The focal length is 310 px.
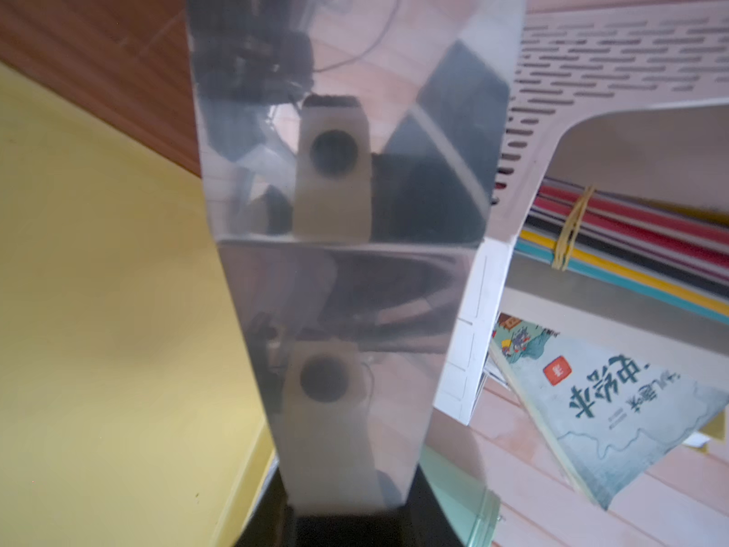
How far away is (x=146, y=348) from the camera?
0.097m

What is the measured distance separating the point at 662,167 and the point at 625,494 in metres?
0.477

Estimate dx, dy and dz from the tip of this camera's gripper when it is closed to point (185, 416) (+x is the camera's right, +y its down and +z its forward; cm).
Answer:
(-6.7, 0.3, 2.2)

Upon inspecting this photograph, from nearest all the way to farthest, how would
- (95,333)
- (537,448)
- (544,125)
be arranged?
(95,333)
(544,125)
(537,448)

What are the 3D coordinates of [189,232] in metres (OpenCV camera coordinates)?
(-0.058, -0.013, 0.098)

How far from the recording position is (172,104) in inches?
3.29

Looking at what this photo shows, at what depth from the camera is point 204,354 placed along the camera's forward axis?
0.385 feet

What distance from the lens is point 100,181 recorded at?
74mm

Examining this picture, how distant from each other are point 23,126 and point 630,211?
230 millimetres

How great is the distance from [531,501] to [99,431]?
592mm

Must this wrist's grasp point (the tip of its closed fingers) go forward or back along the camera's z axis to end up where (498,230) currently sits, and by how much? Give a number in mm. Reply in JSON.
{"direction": "forward", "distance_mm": 77}

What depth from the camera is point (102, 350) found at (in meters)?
0.087

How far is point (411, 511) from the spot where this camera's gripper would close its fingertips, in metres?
0.034

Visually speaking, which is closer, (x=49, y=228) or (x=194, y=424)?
(x=49, y=228)

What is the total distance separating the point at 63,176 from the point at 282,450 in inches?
3.05

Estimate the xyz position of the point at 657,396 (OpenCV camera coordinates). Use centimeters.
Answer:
(23.9, 9.3, 26.3)

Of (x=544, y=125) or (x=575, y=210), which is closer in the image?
(x=575, y=210)

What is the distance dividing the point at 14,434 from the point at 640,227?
24.9 cm

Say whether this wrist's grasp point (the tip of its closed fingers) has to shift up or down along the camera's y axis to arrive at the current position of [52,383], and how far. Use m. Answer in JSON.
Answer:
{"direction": "up", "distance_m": 0.022}

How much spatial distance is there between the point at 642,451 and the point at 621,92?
24.8 centimetres

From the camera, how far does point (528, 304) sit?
21.4cm

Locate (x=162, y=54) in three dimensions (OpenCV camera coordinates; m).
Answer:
(-0.054, -0.054, 0.078)

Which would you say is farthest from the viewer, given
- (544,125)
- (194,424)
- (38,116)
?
(544,125)

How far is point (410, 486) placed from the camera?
0.069 m

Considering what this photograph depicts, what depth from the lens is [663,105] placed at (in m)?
0.194

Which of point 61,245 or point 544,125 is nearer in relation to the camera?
point 61,245

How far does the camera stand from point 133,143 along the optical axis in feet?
0.255
